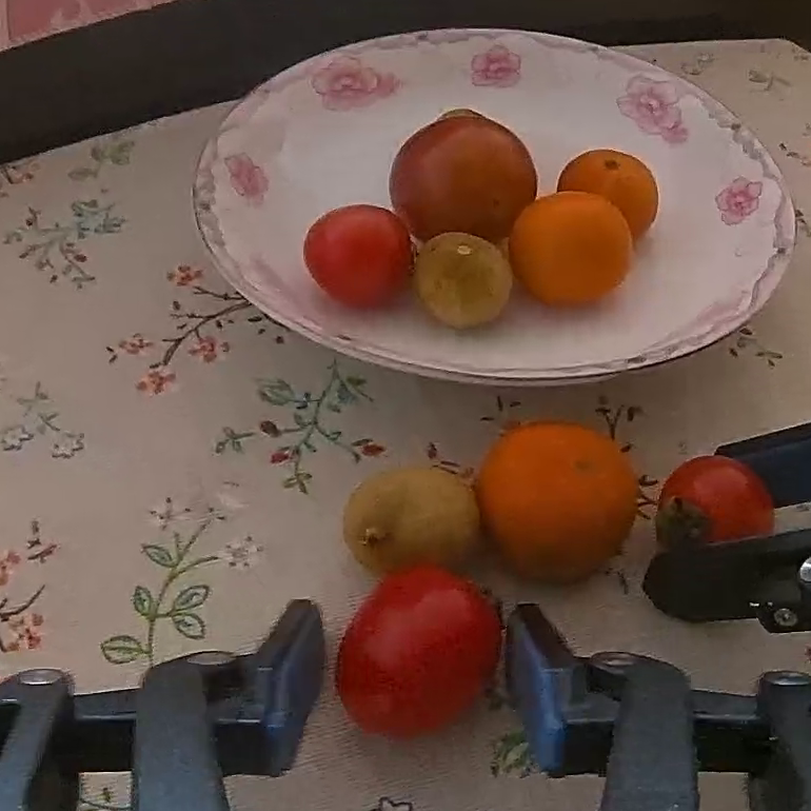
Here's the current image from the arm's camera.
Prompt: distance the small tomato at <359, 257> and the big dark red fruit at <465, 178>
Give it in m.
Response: 0.037 meters

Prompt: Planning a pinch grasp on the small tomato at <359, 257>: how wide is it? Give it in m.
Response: 0.029 meters

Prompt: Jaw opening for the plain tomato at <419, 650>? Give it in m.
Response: 0.029 meters

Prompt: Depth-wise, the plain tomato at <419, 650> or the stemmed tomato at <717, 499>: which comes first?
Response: the plain tomato

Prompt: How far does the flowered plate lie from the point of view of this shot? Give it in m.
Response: 0.251 meters

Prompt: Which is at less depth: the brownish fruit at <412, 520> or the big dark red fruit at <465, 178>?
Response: the brownish fruit

